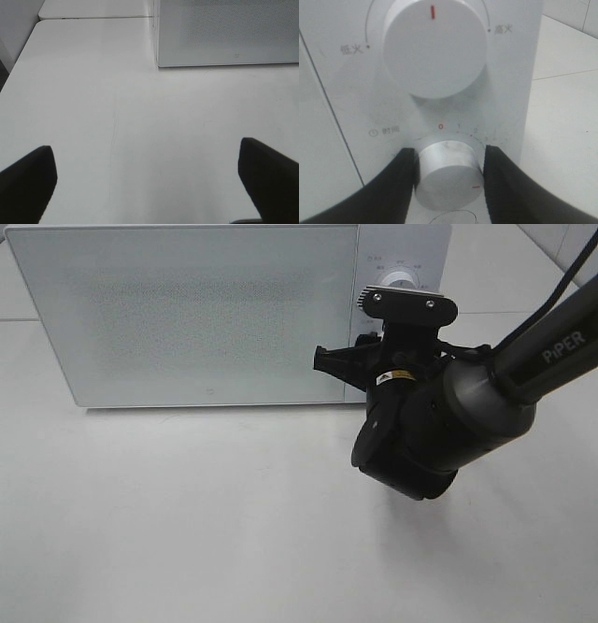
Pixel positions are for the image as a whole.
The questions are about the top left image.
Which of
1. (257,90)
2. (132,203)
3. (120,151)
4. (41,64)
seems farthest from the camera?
(41,64)

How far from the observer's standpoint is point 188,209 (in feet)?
1.09

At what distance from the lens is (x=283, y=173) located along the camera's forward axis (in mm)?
87

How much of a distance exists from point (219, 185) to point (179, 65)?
266 mm

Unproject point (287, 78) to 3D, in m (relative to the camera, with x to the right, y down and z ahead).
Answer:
(0.297, -0.050, 0.498)

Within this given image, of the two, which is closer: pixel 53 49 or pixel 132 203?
pixel 132 203

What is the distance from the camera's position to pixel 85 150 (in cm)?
40.0

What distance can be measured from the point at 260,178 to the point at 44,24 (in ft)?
2.34

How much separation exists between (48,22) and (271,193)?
724 millimetres

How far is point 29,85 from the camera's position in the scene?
508mm

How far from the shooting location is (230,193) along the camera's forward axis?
0.35m

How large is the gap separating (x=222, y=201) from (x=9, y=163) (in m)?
0.35

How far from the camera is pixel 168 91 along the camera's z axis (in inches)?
19.05

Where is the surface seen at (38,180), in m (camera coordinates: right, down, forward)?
(-0.049, 0.035, 0.104)

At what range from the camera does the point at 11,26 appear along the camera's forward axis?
55.5cm

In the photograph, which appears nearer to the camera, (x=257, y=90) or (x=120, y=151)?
(x=120, y=151)

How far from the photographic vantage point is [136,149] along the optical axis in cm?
39.9

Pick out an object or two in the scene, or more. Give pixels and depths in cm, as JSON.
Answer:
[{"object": "table", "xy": [94, 93], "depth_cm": 48.7}]
